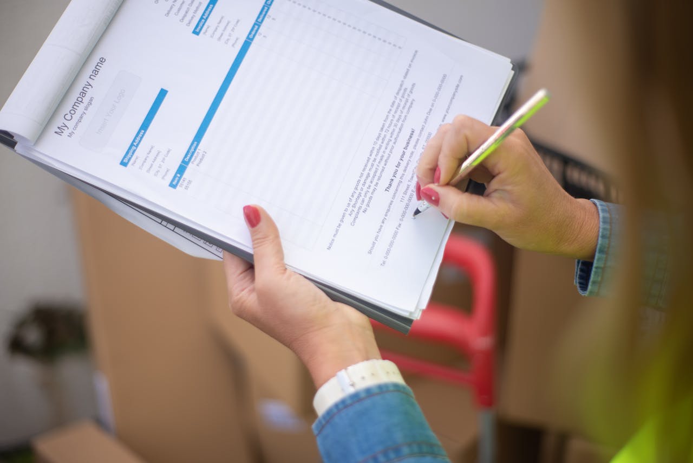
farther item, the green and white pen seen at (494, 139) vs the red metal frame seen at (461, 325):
The red metal frame.
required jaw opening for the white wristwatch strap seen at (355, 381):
1.7cm.
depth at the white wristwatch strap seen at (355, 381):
46.8cm.
